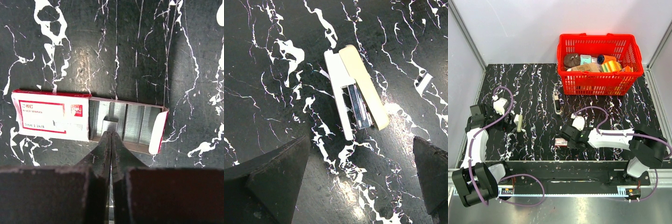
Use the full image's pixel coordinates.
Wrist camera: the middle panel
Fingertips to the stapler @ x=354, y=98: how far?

79mm

